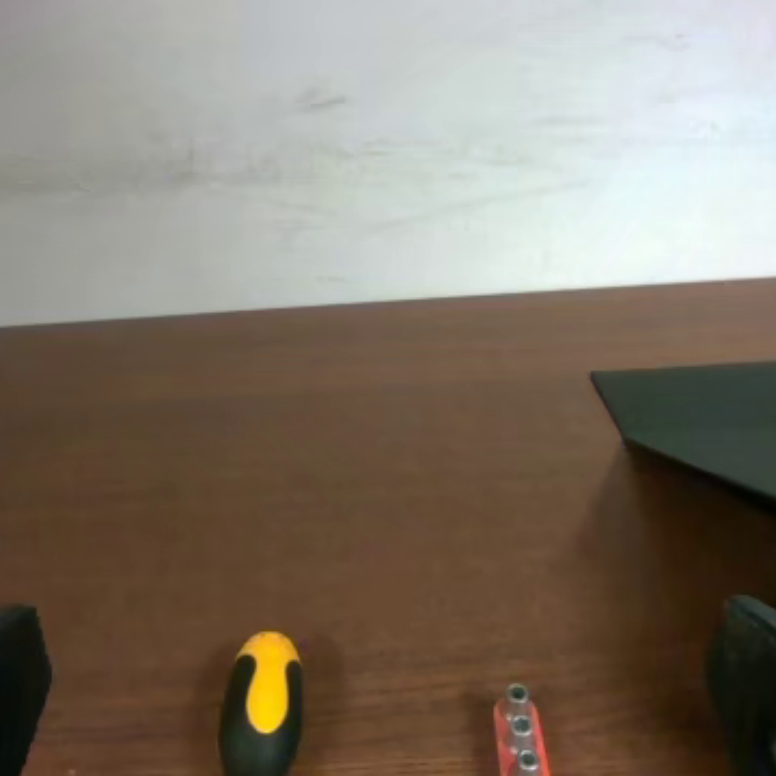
[request] How far is the screwdriver near (261, 710) in front of your fingers, counting only the gripper's forward direction? Roughly is fine. Answer in a sentence.
[reply] The approach depth from the fingertips to the screwdriver near (261, 710) is about 99 mm.
[request] Relative to the gripper's current aim, how far over and up or down is the screwdriver near (261, 710)? Roughly is fine. Answer in a sentence.
[reply] The sideways and vertical offset from the gripper's axis to the screwdriver near (261, 710) is 41 mm left and 136 mm down.
